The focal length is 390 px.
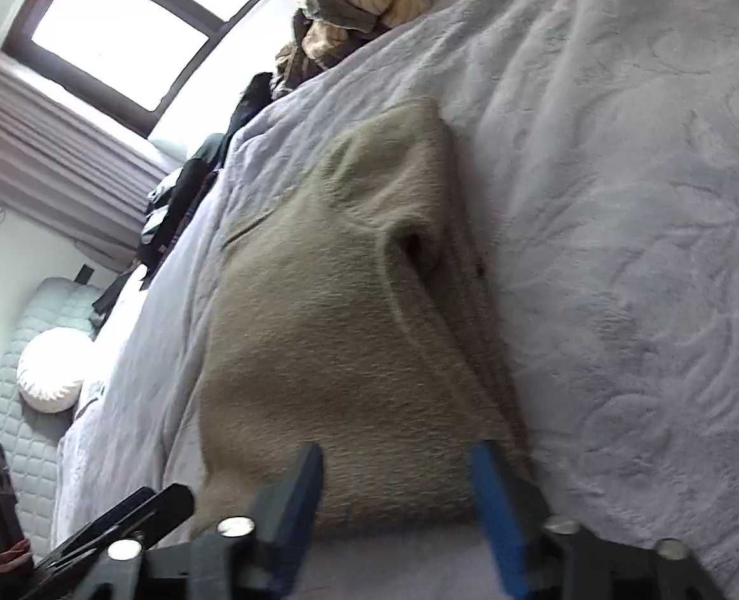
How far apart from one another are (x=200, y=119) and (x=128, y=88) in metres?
0.561

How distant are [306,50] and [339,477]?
0.744 metres

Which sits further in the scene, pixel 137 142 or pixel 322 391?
pixel 137 142

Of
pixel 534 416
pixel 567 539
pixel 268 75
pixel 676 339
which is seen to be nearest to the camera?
pixel 567 539

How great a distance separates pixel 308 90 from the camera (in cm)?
60.3

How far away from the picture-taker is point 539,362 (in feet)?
0.389

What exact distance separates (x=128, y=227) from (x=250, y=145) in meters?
1.695

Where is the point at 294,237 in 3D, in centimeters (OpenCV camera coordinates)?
(-4.8, -4.0, 24.3)

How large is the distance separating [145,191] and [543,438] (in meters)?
2.209

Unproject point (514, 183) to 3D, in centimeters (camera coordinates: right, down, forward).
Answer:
(6.8, -5.8, 17.5)

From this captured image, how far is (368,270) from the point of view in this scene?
169mm

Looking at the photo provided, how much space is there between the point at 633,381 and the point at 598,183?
0.279 feet

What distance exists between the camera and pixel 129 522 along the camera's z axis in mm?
132

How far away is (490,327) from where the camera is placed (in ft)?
0.459

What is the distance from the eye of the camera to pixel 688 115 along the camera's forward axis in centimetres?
10.4

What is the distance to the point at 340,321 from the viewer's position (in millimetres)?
171

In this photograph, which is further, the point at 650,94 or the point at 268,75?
the point at 268,75

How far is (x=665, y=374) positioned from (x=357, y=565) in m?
0.126

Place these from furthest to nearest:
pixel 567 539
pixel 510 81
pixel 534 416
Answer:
pixel 510 81 > pixel 534 416 > pixel 567 539

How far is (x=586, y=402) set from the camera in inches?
3.84

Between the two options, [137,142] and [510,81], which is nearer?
[510,81]

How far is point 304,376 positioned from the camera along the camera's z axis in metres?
0.175

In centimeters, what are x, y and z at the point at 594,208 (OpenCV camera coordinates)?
(8.4, -3.8, 12.9)
